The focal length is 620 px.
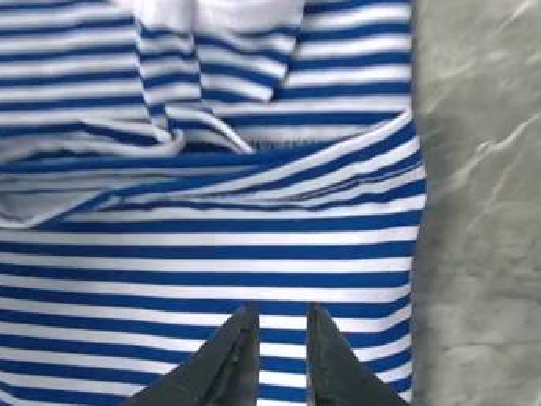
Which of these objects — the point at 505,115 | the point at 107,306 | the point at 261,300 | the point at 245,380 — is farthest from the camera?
the point at 107,306

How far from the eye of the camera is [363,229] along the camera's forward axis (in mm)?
209

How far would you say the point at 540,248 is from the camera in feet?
0.663

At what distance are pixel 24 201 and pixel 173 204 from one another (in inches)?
2.67

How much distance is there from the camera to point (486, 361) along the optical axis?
0.690 feet

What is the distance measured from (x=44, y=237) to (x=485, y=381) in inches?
7.11

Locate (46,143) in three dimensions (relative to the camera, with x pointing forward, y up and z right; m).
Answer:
(0.259, 0.024, -0.092)

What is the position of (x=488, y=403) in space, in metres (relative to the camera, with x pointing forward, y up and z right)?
(0.211, -0.072, 0.078)

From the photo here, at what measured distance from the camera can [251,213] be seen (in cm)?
22.5

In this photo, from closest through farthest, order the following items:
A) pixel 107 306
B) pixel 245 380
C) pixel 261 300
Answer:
pixel 245 380 → pixel 261 300 → pixel 107 306

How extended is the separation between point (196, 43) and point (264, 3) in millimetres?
28

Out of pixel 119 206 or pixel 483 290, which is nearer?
pixel 483 290

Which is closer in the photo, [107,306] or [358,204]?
[358,204]

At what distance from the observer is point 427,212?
214 millimetres

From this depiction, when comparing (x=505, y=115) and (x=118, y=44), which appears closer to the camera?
(x=505, y=115)

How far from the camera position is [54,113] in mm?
256

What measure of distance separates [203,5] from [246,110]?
40 millimetres

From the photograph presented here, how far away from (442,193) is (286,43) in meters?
0.075

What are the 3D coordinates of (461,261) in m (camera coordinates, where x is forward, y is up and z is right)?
(0.211, -0.020, 0.067)

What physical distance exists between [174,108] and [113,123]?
35 millimetres

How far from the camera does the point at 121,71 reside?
244 millimetres

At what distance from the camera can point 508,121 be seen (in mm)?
202

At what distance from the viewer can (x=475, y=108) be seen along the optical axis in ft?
0.675
